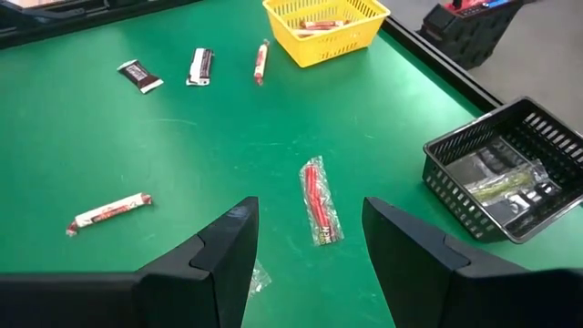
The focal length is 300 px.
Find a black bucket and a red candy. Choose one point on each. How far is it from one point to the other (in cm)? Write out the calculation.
Black bucket: pixel (506, 173), depth: about 32.3 cm
Red candy: pixel (318, 200), depth: about 30.7 cm
Gap across the image: about 21.1 cm
Depth gap = 32.3 - 30.7 = 1.6 cm
Distance = sqrt(gap across the image^2 + depth gap^2) = sqrt(21.1^2 + 1.6^2) = 21.2 cm
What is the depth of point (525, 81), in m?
1.660
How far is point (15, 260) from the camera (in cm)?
27.0
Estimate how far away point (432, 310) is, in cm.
6.7
